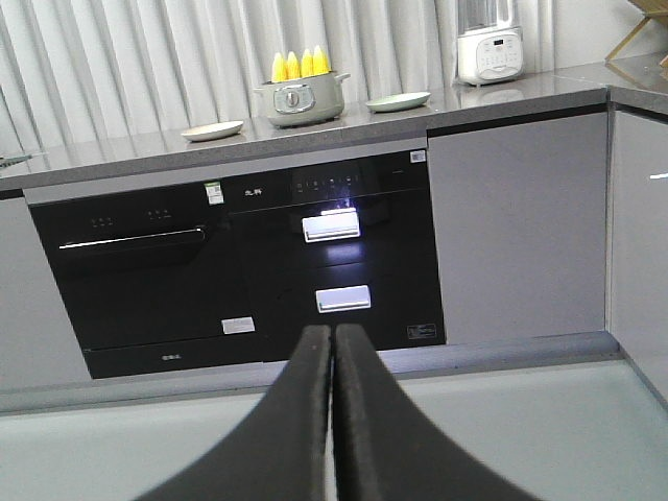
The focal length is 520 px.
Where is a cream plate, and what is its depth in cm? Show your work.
Location: (212, 129)
Opposite edges: (184, 137), (243, 126)
Span in pixels = √((243 − 184)² + (137 − 126)²) = 60 px
True span ≈ 17.8 cm
Distance from the camera = focal length × true span ÷ span in pixels = 520 × 17.8 ÷ 60 = 154.3 cm
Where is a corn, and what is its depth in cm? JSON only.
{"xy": [307, 66], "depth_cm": 162.4}
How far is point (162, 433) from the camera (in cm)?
158.9
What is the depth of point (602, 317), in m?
1.549
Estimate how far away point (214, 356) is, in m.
1.691
